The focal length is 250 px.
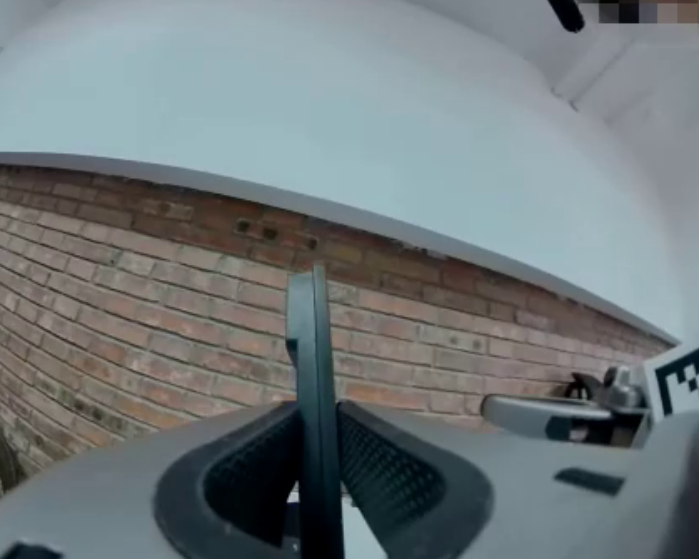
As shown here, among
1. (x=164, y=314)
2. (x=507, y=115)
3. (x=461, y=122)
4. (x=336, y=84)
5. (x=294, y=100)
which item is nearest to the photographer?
(x=164, y=314)

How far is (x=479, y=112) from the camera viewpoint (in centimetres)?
81.4

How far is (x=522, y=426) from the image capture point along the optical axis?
17.3 cm

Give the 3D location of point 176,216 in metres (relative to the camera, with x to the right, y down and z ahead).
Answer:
(-0.475, -0.178, 0.582)

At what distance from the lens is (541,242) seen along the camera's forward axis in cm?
71.4

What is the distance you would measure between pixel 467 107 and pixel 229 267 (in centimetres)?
99.6

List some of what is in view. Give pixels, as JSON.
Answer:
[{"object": "handset", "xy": [311, 382]}]

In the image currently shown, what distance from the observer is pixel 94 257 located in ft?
1.61

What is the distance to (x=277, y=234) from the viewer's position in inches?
25.33

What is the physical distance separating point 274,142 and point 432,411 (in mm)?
808

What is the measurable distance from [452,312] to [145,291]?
33.26 inches

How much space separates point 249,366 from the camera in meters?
0.54

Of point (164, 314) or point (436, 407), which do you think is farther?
point (436, 407)

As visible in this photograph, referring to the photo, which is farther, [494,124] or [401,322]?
[494,124]

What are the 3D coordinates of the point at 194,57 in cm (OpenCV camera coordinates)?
(-49.4, -75.6, 57.4)

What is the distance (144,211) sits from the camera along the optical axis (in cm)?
56.0

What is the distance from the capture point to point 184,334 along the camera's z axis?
520 millimetres

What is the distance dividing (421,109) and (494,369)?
0.85m
